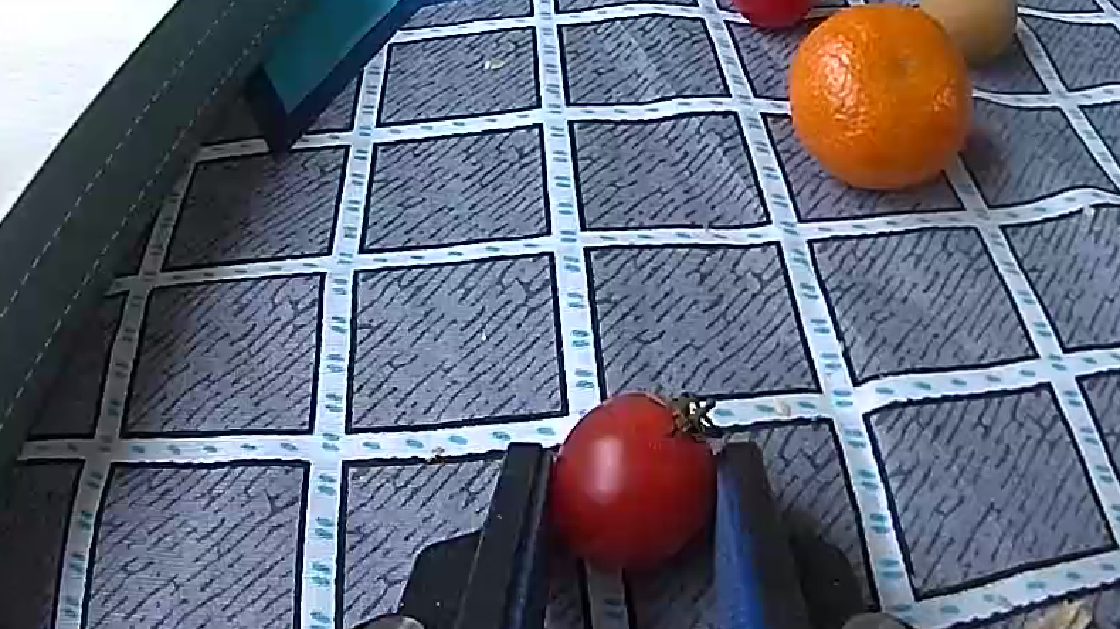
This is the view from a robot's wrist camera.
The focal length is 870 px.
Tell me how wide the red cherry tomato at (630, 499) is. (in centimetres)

The red cherry tomato at (630, 499): about 2.1 centimeters.

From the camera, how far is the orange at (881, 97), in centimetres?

It's about 15.5 centimeters away.

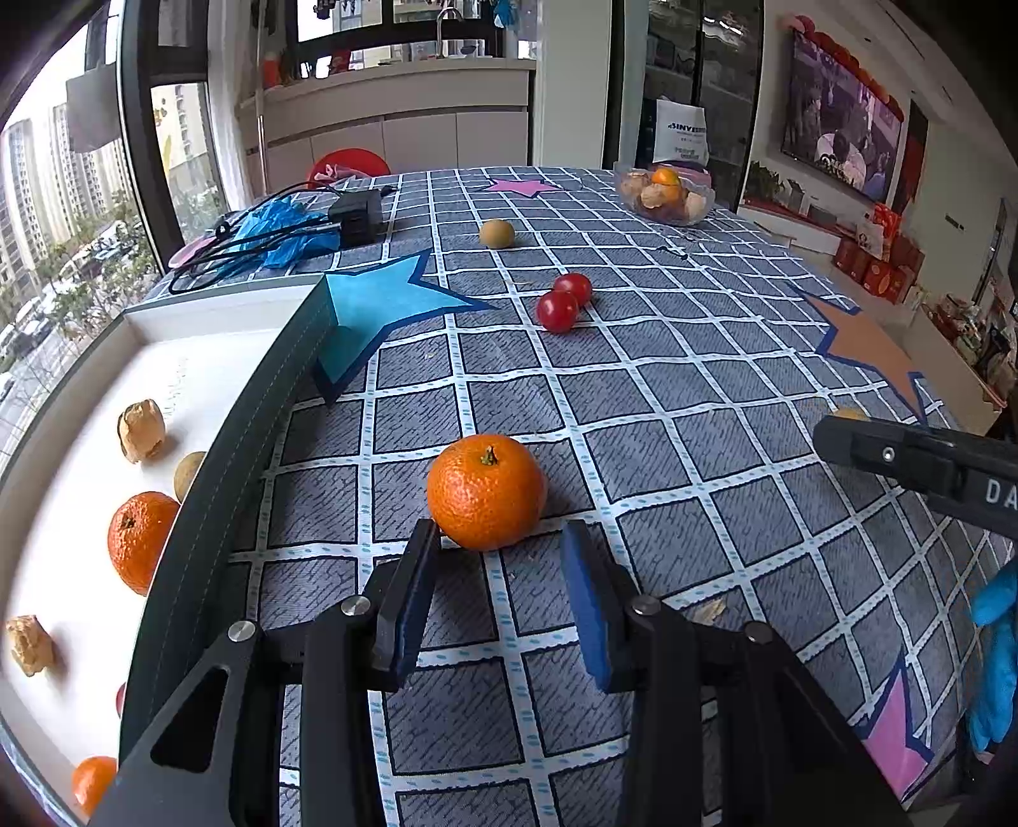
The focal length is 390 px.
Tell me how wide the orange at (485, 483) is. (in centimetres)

The orange at (485, 483): about 3.4 centimeters.

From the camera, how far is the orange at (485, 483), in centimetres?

It's about 10.7 centimeters away.

